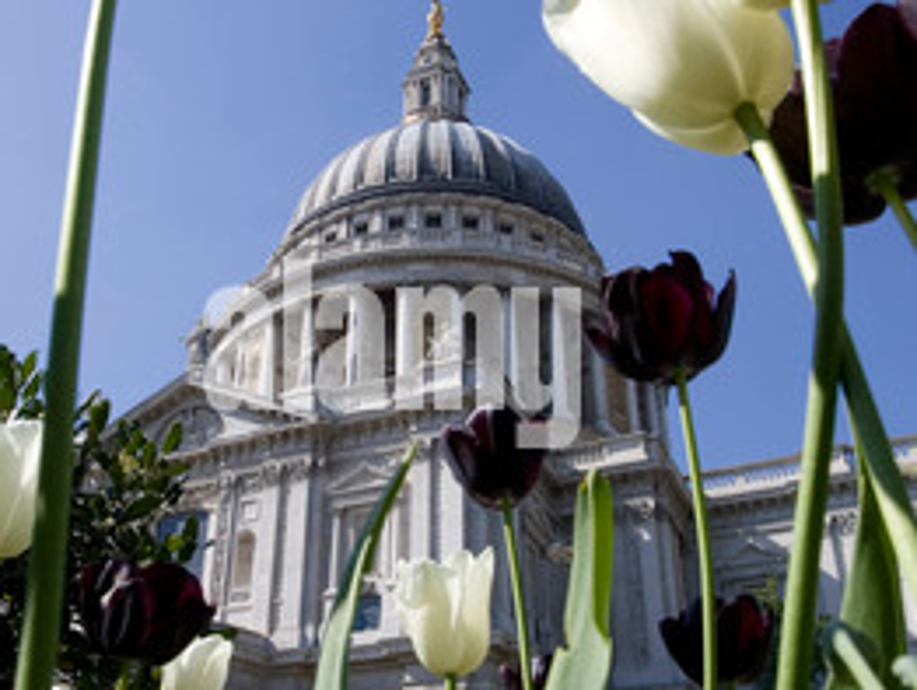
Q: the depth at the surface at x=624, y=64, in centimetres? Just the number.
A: 49.6
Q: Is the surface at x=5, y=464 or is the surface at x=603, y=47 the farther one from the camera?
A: surface at x=5, y=464
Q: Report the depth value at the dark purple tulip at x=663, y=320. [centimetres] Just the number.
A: 68.9
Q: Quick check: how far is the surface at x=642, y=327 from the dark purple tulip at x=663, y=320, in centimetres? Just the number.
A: 1.0
